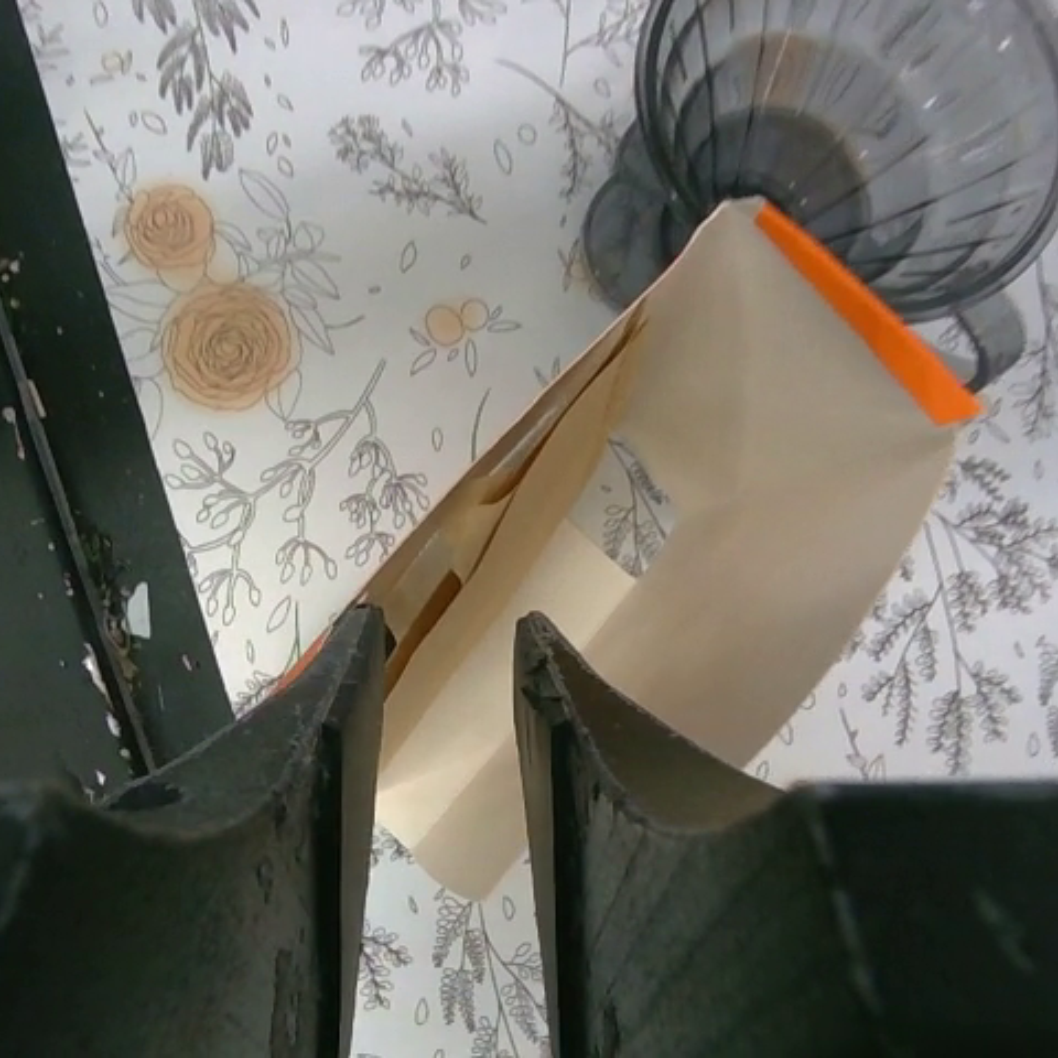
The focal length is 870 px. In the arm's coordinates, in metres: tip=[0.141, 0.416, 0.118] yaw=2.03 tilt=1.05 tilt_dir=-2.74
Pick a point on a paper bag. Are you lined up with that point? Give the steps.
Paper bag: at (779, 402)
Going straight down, the gripper lands at: (436, 638)
Offset right in the image ≈ 0.056 m
Offset up in the image ≈ 0.038 m
Image right, in the arm's axes = (cos(yaw), sin(yaw)) = (cos(2.03), sin(2.03)) = (-0.443, 0.896)
Image up, in the arm's axes = (-sin(yaw), cos(yaw)) = (-0.896, -0.443)
Move = offset right × image right + offset up × image up = 0.056 × (-0.443, 0.896) + 0.038 × (-0.896, -0.443) = (-0.059, 0.033) m
New position = tip + move = (0.141, 0.416) + (-0.059, 0.033) = (0.082, 0.449) m
Length of the move = √((-0.059)² + 0.033²) = 0.068 m
Lined up (within 0.02 m)? 0.068 ≥ 0.02, so no
